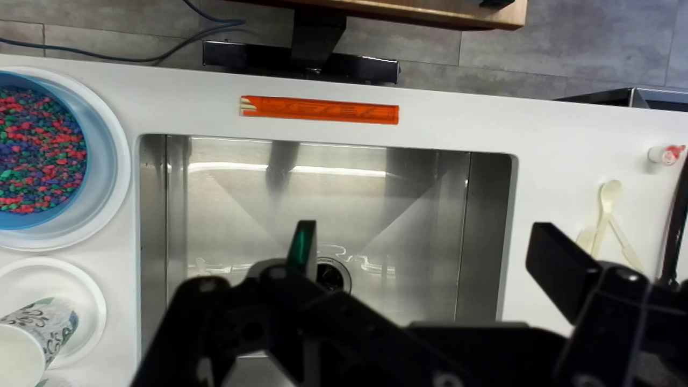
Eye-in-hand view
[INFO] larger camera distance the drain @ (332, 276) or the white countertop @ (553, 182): drain
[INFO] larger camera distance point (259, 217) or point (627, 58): point (627, 58)
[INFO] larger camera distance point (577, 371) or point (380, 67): point (380, 67)
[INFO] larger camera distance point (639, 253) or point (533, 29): point (533, 29)
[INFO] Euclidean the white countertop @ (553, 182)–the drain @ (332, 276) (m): 0.419
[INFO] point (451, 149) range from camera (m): 0.588
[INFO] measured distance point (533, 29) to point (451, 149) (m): 1.186
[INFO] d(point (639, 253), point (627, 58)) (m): 1.271
